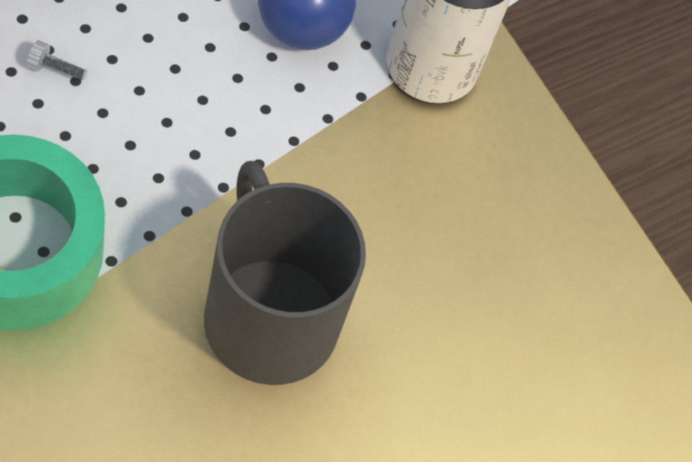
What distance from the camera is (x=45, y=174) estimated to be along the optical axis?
0.988 m

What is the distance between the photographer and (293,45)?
107.6 centimetres

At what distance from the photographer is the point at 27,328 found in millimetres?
979

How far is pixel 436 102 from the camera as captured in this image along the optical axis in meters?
1.096

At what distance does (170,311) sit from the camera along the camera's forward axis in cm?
100.1

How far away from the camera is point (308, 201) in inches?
37.31

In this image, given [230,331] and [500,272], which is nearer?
[230,331]

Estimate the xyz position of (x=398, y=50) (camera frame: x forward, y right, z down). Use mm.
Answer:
(1074, 35, -121)

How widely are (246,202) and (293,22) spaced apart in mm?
177

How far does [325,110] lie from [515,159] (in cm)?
13.5

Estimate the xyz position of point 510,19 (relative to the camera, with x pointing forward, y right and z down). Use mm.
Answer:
(2120, 219, -282)

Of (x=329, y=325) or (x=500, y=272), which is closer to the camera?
(x=329, y=325)

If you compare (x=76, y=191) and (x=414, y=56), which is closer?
(x=76, y=191)

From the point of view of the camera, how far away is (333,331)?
94.8 cm

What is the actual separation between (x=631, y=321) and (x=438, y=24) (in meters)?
0.232

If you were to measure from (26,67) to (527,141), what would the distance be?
344 mm

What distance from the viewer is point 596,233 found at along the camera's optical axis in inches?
42.28
